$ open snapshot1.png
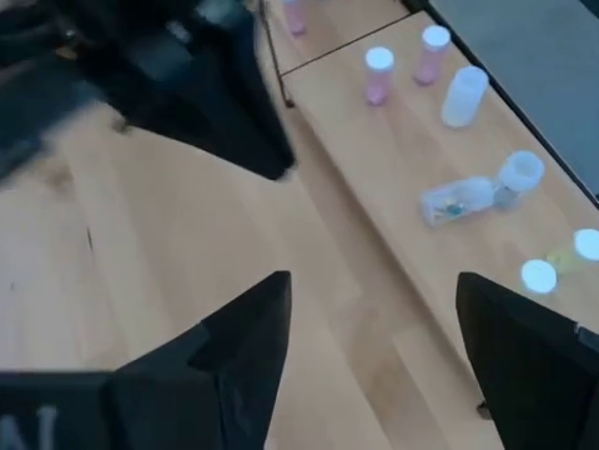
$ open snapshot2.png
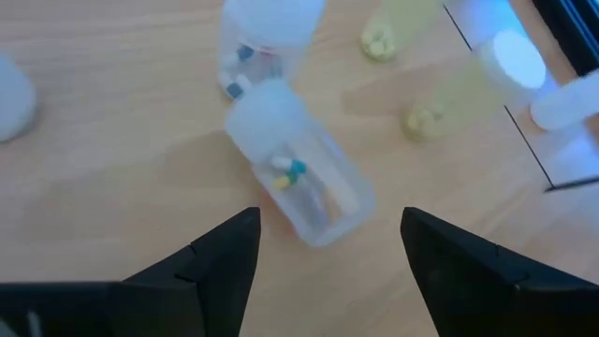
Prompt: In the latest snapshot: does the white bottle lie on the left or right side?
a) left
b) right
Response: b) right

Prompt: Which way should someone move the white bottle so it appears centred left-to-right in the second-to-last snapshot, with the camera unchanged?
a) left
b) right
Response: a) left

